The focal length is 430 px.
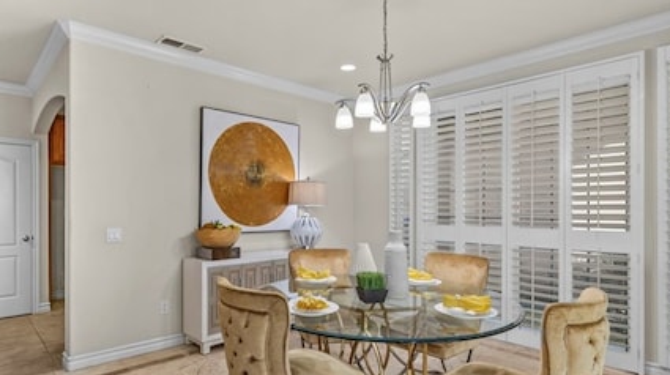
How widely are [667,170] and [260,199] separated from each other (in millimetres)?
3304

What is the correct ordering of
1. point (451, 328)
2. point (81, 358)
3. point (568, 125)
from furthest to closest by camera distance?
point (568, 125), point (81, 358), point (451, 328)

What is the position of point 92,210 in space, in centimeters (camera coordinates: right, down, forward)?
(-189, 18, 322)

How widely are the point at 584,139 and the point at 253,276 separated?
2.98 metres

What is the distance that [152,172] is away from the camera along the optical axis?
359cm

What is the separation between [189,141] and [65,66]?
1.11 metres

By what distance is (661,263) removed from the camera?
3.26 m

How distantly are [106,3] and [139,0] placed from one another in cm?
24

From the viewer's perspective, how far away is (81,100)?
3196mm

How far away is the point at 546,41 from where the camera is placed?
3.74 metres

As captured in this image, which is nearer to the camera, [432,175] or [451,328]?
[451,328]

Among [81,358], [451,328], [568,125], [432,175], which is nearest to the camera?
[451,328]

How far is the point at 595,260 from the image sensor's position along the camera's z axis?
3.55 meters

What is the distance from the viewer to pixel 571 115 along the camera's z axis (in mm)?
3703

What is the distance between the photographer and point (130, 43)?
3.44 meters

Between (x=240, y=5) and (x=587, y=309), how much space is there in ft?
8.56

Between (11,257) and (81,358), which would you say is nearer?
(81,358)

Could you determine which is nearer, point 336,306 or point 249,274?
point 336,306

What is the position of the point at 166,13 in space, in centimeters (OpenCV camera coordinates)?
(-119, -121, 300)

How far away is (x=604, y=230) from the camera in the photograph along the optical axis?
138 inches

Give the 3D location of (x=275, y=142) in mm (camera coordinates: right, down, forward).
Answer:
(-651, -466, 4556)

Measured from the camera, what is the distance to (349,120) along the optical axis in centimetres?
281

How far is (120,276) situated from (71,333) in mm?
533
